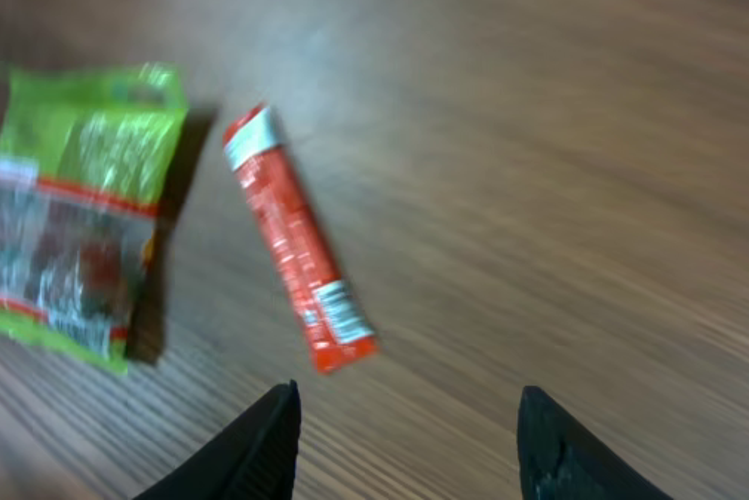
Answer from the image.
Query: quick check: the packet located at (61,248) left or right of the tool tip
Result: left
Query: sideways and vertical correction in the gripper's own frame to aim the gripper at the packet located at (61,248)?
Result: left by 7.9 inches, down by 2.0 inches
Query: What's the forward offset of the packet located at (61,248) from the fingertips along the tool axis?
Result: ~6.7 inches
